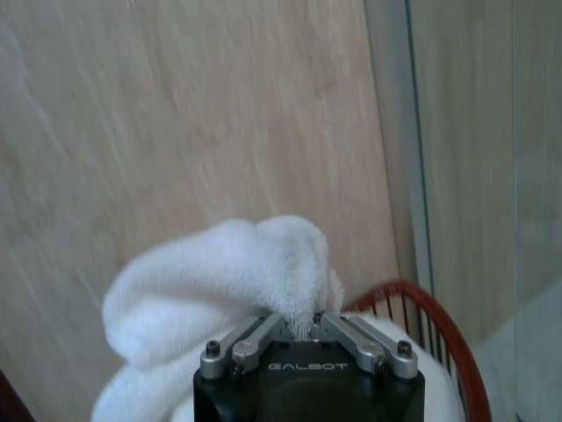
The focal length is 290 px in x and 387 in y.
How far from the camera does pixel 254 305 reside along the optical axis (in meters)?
0.20

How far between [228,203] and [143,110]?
0.12 meters

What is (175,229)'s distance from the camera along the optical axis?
34.8 centimetres

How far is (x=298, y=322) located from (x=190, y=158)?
0.719ft

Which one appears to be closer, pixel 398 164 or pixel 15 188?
pixel 15 188

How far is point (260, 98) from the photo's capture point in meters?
0.35

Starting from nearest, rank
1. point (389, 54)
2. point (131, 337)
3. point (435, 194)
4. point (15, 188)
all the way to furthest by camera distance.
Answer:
1. point (131, 337)
2. point (15, 188)
3. point (389, 54)
4. point (435, 194)

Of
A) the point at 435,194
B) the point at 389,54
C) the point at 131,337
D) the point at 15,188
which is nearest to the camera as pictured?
the point at 131,337

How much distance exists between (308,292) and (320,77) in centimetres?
24.8

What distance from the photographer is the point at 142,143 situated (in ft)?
1.04

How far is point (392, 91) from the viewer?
0.37 metres

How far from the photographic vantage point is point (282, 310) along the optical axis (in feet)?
0.62

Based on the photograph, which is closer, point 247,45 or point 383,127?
point 247,45

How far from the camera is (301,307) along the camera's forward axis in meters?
0.19

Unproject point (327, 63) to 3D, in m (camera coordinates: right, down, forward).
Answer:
(0.052, -0.149, 0.367)

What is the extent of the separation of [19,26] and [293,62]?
0.895 feet

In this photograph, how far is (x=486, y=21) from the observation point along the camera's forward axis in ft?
1.34

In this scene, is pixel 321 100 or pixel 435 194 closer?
pixel 321 100

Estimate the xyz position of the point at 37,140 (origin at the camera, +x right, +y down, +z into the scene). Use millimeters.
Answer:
(-252, -59, 288)

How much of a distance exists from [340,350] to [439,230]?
1.210 ft

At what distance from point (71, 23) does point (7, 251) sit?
18.9 centimetres

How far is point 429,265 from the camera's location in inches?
17.74

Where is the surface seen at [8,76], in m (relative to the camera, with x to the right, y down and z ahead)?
(-0.264, -0.101, 0.271)
